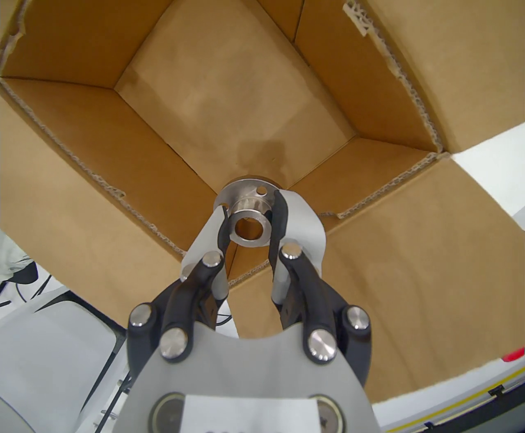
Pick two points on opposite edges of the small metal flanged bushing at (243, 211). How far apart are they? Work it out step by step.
True size: about 4.3 cm
Opposite edges: (238, 244), (249, 178)
Apparent size = sqrt((249 - 238)^2 + (244 - 178)^2) = 67 px
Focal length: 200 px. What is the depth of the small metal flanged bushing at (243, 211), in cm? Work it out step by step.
Depth = focal length * true size / apparent size = 200 * 4.3 / 67 = 12.8 cm
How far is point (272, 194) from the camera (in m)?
0.12
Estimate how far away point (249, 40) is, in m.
0.23
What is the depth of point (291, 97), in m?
0.26
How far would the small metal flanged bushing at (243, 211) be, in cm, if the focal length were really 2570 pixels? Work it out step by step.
Depth = focal length * true size / apparent size = 2570 * 4.3 / 67 = 164.9 cm
